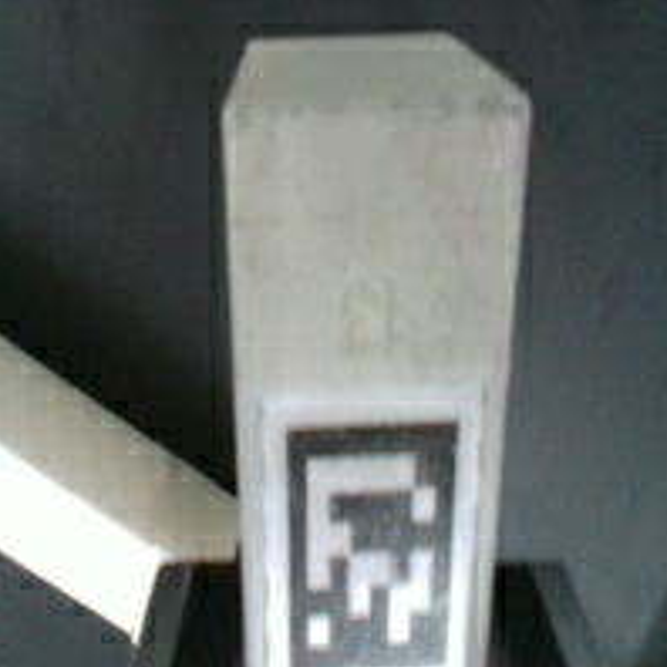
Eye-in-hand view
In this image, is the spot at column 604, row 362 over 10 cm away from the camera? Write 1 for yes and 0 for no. 1
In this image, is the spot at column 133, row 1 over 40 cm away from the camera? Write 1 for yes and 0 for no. 0
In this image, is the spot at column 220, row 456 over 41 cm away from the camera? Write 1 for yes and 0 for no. 0
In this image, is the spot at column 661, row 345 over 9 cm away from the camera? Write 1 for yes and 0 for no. 1
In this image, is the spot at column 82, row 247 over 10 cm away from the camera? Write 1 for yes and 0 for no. 1
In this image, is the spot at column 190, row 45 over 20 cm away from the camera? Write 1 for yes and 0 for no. 0
